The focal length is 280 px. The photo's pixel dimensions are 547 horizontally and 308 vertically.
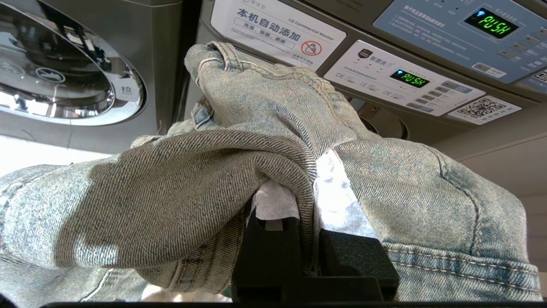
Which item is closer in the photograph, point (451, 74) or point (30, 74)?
point (451, 74)

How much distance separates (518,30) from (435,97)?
16.7cm

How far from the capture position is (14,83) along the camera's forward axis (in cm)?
66.5

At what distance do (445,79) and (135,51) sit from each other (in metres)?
0.575

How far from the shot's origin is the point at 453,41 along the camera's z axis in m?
0.398

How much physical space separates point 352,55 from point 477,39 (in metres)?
0.172

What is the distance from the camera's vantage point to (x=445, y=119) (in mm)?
619

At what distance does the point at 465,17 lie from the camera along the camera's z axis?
14.17 inches

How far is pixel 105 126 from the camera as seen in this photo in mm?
833

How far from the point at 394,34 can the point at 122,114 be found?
690mm

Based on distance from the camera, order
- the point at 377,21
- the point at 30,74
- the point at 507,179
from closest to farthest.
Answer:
the point at 377,21
the point at 30,74
the point at 507,179

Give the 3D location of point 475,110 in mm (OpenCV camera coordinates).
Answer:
(423, -95, 584)

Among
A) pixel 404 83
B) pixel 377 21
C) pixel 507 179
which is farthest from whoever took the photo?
pixel 507 179

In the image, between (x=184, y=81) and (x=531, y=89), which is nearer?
(x=531, y=89)

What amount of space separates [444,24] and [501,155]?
0.549 meters

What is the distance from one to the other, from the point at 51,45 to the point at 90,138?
467 mm

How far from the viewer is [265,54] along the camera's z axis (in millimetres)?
474

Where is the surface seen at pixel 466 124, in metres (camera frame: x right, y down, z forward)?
(0.447, -0.073, 0.646)

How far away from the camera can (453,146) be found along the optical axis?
0.758 m

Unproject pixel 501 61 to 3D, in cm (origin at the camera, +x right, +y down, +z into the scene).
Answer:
(35.4, -14.6, 43.2)

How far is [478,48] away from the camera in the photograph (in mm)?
408

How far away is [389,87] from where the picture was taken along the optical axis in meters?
0.512
